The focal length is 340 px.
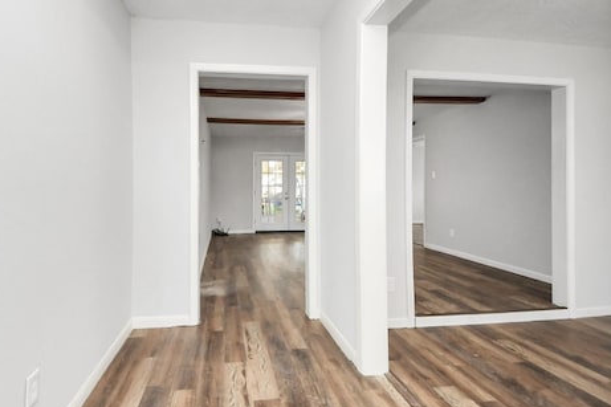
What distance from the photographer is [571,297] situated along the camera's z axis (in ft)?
11.1

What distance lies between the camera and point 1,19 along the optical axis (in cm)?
93

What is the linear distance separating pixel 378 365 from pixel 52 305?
5.73 feet

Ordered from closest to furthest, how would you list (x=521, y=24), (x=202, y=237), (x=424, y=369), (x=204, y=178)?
1. (x=424, y=369)
2. (x=521, y=24)
3. (x=202, y=237)
4. (x=204, y=178)

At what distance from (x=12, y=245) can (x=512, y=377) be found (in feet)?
8.70

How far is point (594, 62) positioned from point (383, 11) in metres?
2.67

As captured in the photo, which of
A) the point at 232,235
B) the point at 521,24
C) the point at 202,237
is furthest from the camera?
the point at 232,235

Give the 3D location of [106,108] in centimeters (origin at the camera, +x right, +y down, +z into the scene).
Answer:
(-121, -58, 188)

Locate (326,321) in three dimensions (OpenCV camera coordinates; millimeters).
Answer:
(133, 891, 2686)

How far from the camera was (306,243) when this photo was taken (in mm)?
2945

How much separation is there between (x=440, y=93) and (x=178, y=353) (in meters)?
4.27

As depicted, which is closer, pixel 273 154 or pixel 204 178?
pixel 204 178

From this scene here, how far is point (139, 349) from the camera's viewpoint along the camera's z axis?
7.27 ft

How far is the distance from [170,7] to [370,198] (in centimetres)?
196

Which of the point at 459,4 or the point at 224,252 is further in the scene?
the point at 224,252

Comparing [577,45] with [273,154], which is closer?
[577,45]

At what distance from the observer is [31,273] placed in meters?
1.14

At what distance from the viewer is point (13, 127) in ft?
3.33

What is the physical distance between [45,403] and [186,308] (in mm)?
1357

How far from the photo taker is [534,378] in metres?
2.27

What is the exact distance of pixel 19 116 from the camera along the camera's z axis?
1042 mm

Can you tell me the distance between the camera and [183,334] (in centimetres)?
246

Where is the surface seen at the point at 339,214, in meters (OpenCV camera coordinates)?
(0.21, 0.07, 2.41)
